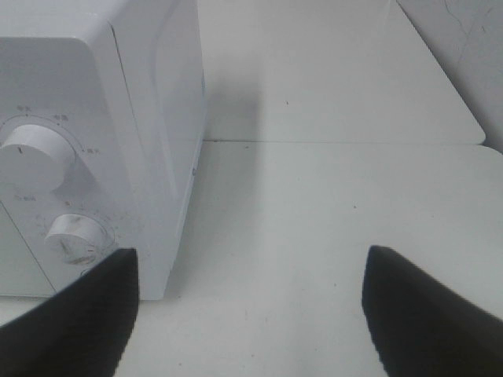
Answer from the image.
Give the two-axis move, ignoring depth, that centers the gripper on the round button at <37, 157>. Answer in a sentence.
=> To center the round button at <37, 157> on the tool axis, the gripper moves 11.7 cm left and 0.2 cm up.
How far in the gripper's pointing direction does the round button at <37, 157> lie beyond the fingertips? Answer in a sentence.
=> Along the tool axis, the round button at <37, 157> sits beyond the tool tip by 11.0 cm.
